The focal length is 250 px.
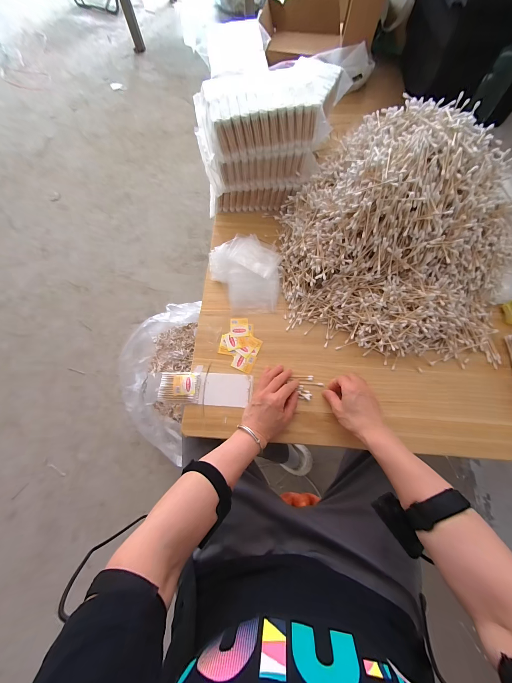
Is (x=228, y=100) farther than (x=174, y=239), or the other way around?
(x=174, y=239)

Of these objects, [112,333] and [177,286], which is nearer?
[112,333]

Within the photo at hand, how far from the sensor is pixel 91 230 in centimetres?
123.5

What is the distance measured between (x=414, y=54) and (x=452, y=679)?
135.0 cm

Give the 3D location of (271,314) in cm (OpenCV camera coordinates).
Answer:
(3.2, -5.8, 52.5)

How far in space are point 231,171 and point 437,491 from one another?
63.1 centimetres

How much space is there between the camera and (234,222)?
638mm

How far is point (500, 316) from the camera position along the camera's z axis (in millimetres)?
484

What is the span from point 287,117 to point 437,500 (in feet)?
2.03

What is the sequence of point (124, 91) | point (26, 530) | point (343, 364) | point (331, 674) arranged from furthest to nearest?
1. point (124, 91)
2. point (26, 530)
3. point (343, 364)
4. point (331, 674)

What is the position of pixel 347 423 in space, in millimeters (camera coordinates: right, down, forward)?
(141, 128, 385)

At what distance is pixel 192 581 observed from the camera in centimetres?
35.7

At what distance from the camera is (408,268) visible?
0.45m

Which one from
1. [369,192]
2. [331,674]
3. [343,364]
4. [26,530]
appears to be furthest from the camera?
[26,530]

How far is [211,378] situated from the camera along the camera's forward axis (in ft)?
1.61

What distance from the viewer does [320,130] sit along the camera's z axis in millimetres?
467

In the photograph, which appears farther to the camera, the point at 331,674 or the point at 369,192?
the point at 369,192

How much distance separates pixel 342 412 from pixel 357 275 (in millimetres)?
259

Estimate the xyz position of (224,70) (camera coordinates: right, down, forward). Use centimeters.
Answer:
(-5.8, -50.2, 46.1)

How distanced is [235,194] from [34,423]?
117.3 cm

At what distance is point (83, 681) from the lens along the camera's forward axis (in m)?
0.17

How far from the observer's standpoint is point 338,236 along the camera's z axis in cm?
44.5

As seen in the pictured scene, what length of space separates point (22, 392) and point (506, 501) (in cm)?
182.2
